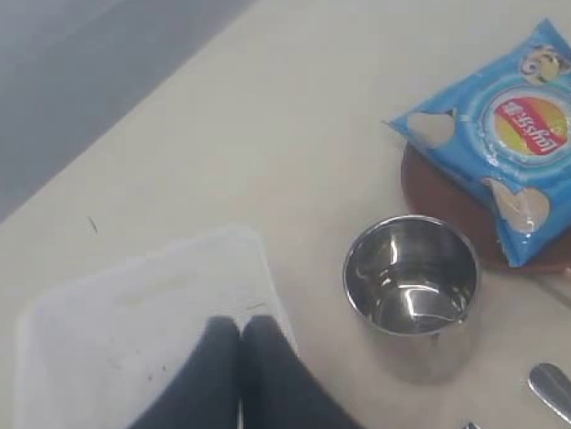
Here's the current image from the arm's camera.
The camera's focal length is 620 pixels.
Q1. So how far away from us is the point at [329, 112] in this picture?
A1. The camera is 19.2 in from the point at [329, 112].

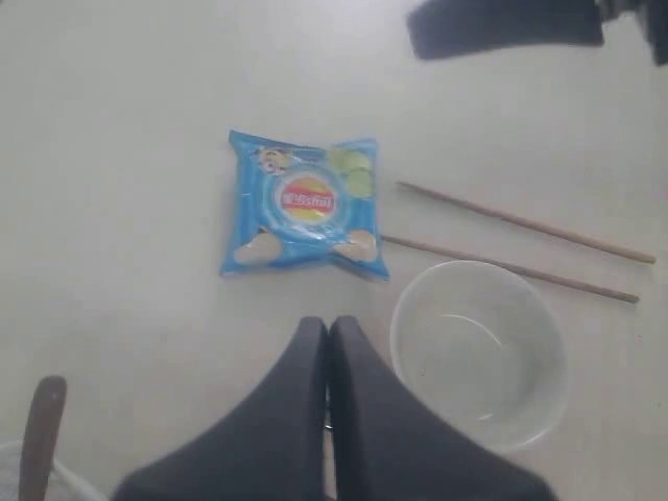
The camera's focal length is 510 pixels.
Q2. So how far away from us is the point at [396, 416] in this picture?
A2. The camera is 2.9 in from the point at [396, 416].

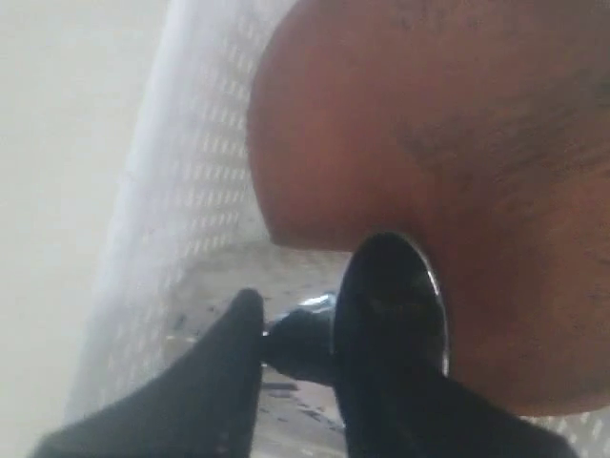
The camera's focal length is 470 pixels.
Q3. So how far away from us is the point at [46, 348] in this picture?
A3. The camera is 9.4 in from the point at [46, 348].

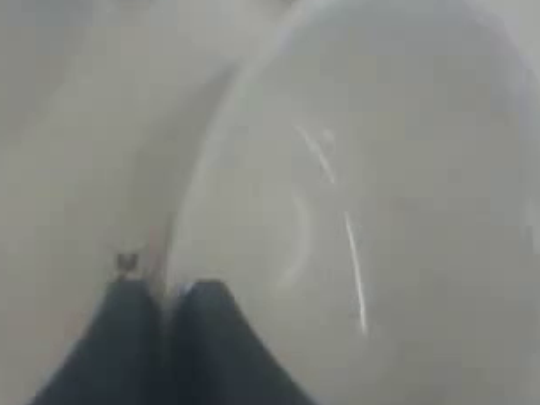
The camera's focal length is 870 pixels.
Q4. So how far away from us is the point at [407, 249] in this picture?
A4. The camera is 7.8 in from the point at [407, 249].

